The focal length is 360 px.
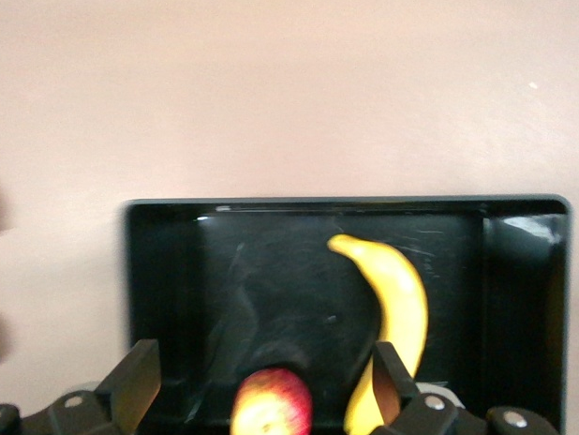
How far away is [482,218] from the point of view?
0.342 m

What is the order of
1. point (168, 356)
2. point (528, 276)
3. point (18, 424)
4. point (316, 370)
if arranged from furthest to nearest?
point (316, 370)
point (168, 356)
point (528, 276)
point (18, 424)

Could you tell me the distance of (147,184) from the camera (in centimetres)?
36.1

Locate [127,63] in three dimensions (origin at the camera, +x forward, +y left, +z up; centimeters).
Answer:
(35.7, 15.9, 15.2)

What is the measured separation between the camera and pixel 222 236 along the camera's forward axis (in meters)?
0.357

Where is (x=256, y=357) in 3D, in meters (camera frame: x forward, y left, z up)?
(0.361, 0.033, -0.140)

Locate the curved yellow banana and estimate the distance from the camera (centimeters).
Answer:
(390, 313), 32.1 centimeters

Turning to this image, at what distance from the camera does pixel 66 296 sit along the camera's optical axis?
1.218 feet

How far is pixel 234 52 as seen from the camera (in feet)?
1.150

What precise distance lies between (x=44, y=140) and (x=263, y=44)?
9.47 inches

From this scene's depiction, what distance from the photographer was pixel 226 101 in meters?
0.353

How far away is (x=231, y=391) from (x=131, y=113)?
29.5cm

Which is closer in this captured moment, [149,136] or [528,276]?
[528,276]

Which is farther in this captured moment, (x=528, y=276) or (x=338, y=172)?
(x=338, y=172)

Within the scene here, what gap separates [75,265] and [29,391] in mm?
146

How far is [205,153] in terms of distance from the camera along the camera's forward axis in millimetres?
356

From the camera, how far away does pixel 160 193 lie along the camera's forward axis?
0.361m
